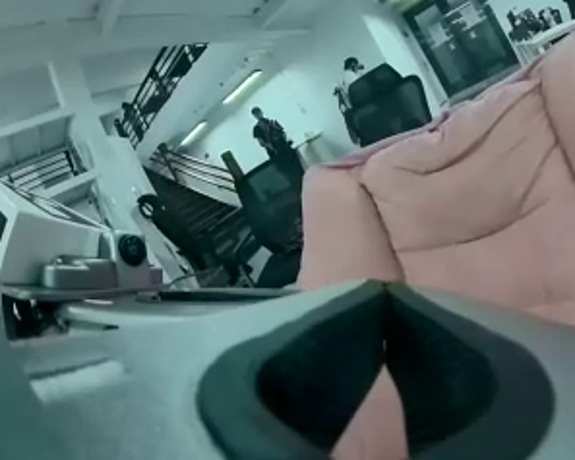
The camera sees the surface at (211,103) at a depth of 539.2 cm.
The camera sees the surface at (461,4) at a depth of 307.7 cm.
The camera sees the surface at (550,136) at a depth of 32.6 cm.
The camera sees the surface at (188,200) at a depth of 553.4 cm.
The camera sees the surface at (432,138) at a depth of 46.4 cm.
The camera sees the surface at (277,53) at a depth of 466.3 cm.
